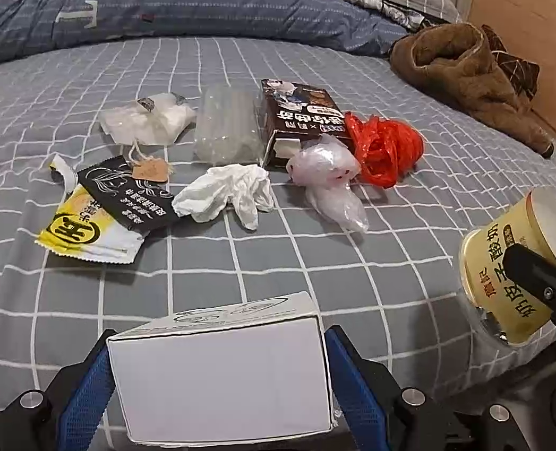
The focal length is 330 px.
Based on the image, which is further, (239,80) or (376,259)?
(239,80)

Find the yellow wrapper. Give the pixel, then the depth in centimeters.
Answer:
(89, 233), 21.7 centimeters

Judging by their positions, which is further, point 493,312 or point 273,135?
point 273,135

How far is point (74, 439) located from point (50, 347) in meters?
0.144

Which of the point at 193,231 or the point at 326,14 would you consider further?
the point at 326,14

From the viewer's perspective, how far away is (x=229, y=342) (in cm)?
8.8

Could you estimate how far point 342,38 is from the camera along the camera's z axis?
88.4cm

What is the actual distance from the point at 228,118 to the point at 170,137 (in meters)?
0.067

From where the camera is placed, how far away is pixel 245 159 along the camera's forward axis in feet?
1.075

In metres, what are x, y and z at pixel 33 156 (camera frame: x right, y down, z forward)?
(-0.279, -0.089, 0.298)

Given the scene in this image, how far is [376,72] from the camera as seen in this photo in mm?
780

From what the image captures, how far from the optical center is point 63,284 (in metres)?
0.188

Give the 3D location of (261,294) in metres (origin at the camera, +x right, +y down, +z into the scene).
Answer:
(-0.011, 0.047, 0.220)

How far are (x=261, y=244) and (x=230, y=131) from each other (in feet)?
0.439

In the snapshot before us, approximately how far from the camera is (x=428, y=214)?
0.328 metres

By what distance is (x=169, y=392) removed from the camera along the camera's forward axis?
0.082 metres

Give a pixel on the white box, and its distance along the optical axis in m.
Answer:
(222, 382), 0.084 m

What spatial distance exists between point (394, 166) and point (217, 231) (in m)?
0.186

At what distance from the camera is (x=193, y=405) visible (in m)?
0.082
